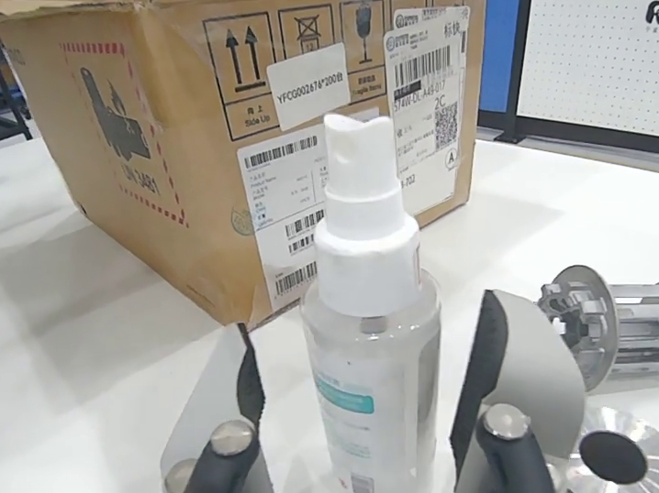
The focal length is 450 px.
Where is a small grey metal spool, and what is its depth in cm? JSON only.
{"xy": [624, 467], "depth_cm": 13.2}
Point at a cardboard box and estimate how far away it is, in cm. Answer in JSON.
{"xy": [147, 7], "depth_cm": 15.5}
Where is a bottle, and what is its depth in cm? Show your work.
Location: (371, 306)
Edges: (303, 319), (440, 319)
Size in the image = 440 - 303 = 137 px
Real size ≈ 3.8 cm
Depth = focal length · real size / size in the image = 450 · 3.8 / 137 = 12.5 cm
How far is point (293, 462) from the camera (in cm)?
19.7
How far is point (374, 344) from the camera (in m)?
0.118
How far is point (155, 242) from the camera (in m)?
0.288
